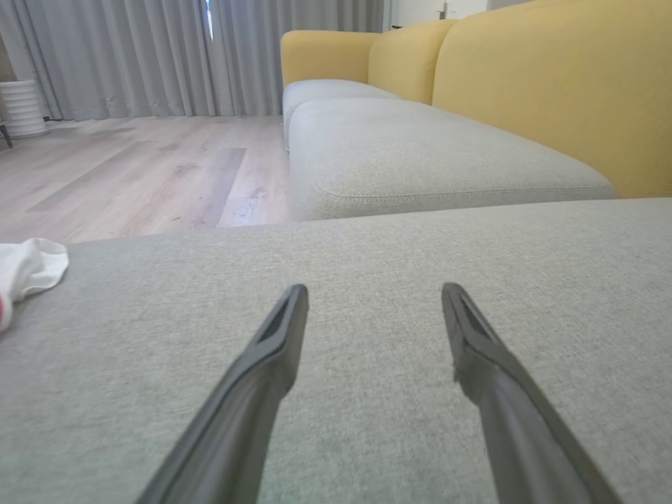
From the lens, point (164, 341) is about 17.2 centimetres away.
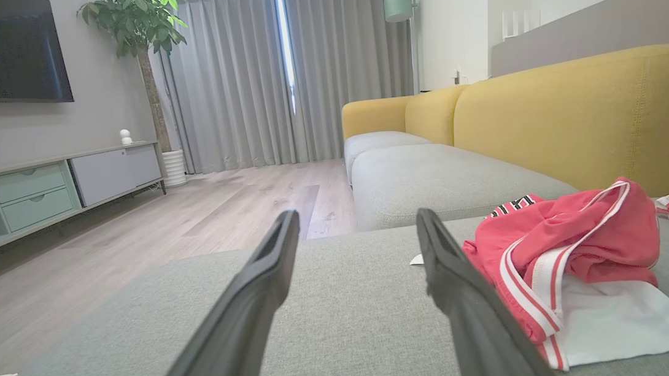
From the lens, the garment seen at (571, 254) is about 24.1 centimetres away.
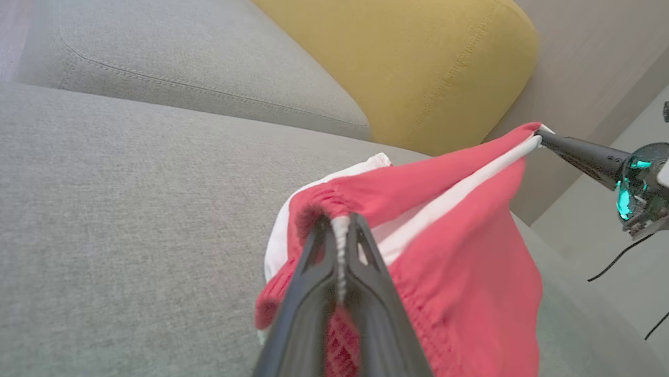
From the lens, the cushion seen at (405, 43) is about 71.7 centimetres away.
